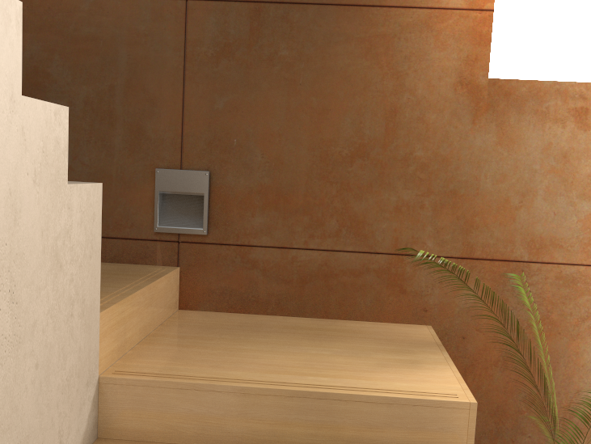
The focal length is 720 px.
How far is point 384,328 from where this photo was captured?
2.82 metres

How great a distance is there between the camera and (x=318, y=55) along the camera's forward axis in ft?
9.45

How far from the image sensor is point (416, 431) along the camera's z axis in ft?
6.37

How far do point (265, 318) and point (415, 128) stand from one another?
3.18 ft

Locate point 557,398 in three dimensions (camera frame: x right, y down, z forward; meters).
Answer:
(1.07, 0.72, 2.91)

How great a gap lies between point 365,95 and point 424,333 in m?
0.97

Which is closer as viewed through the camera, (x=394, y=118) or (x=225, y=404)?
(x=225, y=404)

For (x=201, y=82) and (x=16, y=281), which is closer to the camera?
(x=16, y=281)

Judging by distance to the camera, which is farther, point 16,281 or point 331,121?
point 331,121

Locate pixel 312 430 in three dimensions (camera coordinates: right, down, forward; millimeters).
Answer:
(47, 578, 1961)

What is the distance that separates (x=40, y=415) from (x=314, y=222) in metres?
1.55

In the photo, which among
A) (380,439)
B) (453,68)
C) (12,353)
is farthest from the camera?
(453,68)

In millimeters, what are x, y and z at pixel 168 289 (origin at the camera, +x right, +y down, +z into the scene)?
(-496, 266, 2790)

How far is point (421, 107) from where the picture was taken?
2.87 metres

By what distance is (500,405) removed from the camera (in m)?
2.93

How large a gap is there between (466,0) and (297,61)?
69 centimetres

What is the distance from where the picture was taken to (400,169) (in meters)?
2.89

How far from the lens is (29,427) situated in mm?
1539

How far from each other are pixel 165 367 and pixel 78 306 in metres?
0.41

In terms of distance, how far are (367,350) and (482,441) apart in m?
0.86

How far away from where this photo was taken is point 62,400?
1.73 metres

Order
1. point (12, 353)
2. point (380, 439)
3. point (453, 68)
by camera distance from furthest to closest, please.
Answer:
point (453, 68) → point (380, 439) → point (12, 353)

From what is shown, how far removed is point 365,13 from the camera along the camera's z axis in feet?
9.38
